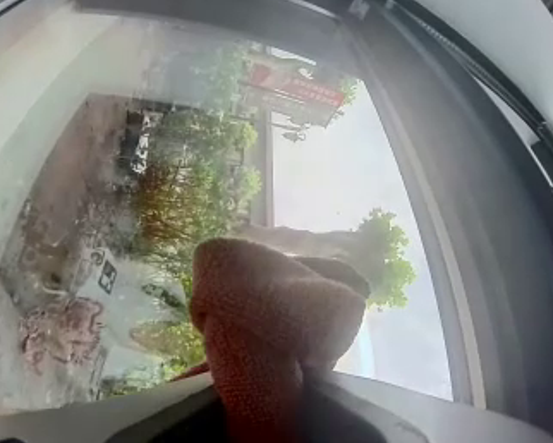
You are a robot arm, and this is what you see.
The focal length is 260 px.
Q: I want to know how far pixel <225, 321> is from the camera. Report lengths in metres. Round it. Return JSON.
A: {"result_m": 0.08}
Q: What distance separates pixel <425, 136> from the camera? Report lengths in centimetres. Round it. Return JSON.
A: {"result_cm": 28}
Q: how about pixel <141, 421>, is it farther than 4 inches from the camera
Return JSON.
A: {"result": false}
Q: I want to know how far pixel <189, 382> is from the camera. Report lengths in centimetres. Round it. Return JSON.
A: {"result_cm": 8}
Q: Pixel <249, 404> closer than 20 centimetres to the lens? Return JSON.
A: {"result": true}
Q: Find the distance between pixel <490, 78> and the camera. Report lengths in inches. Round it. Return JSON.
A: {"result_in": 23}
